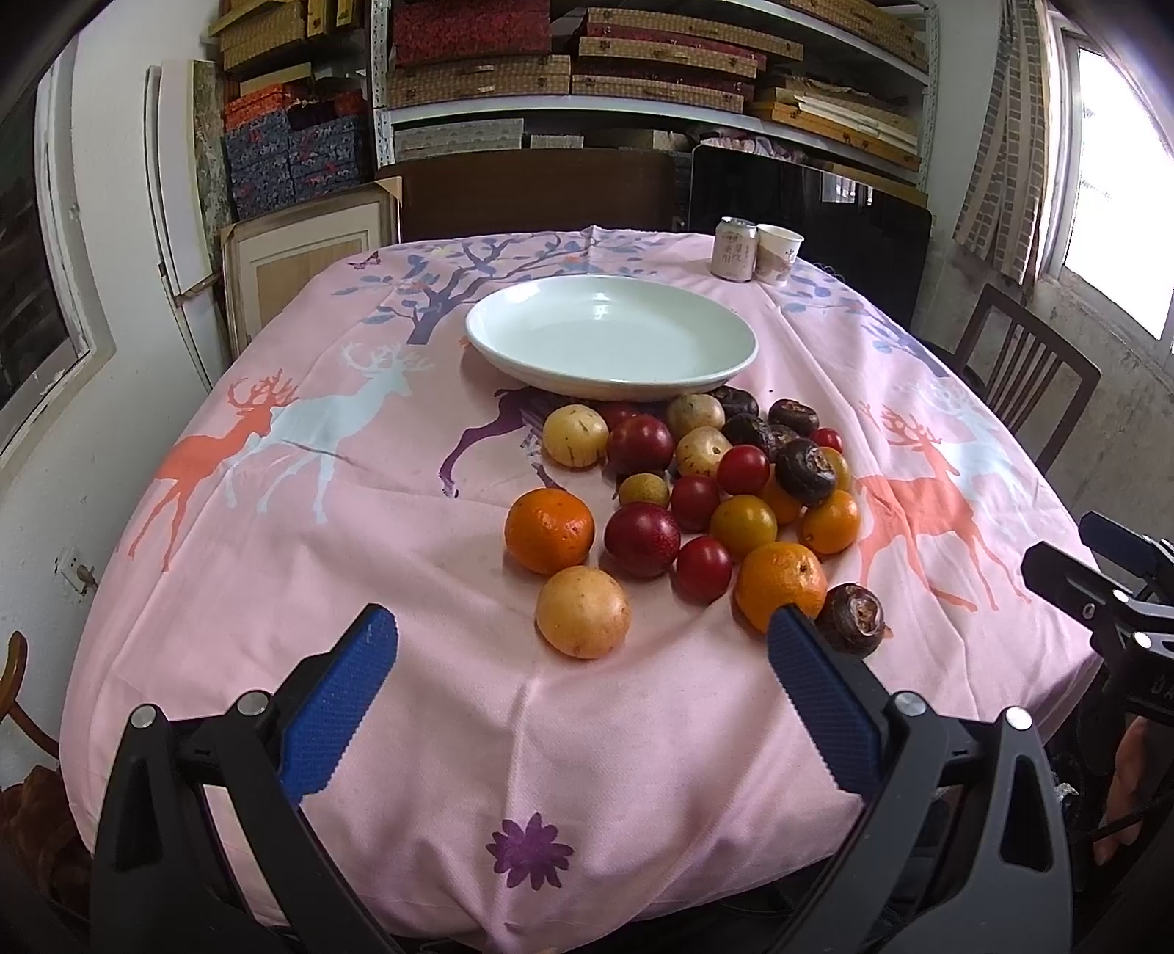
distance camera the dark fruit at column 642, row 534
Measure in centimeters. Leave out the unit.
21.8
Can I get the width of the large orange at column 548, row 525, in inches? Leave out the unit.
1.7
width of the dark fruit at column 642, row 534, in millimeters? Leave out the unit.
36
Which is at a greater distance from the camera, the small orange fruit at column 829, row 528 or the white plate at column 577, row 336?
white plate
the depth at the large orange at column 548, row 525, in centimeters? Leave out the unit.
21.2
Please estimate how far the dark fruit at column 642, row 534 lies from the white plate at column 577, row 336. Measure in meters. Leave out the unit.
0.255
